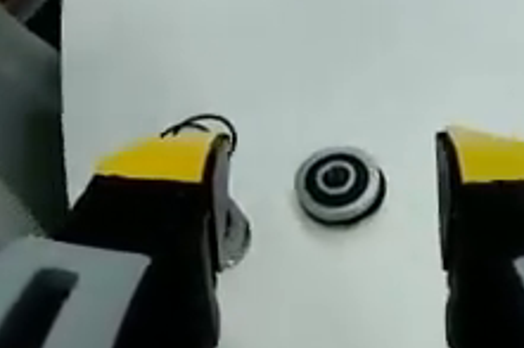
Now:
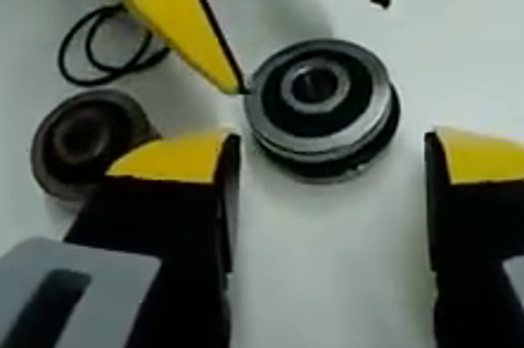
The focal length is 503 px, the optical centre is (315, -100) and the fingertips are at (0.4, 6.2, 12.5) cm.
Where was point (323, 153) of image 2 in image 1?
[342, 213]
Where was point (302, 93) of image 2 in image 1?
[328, 181]
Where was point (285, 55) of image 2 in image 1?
[315, 158]
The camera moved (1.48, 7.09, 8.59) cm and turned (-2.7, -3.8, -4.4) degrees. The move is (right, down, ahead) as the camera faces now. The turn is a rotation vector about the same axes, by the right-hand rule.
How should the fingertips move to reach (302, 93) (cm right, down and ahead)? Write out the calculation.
Same point in image 1: (328, 181)
Lens distortion: too large to triangulate
Estimated depth ~ 13.1 cm
Right of the camera ~ -0.4 cm
Down from the camera ~ 5.3 cm
From the fingertips = (right, down, depth) - fingertips = (-0.4, 5.3, 13.1) - (0.4, 6.2, 12.5) = (-0.8, -0.9, 0.6) cm
If I closed now, would that point be between the fingertips? maybe
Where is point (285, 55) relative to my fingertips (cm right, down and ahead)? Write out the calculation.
Same point in image 1: (315, 158)
Lens distortion: too large to triangulate
Estimated depth ~ 14.4 cm
Right of the camera ~ -0.9 cm
Down from the camera ~ 4.6 cm
From the fingertips = (right, down, depth) - fingertips = (-0.9, 4.6, 14.4) - (0.4, 6.2, 12.5) = (-1.3, -1.6, 1.9) cm
If I closed now, would that point be between the fingertips? no
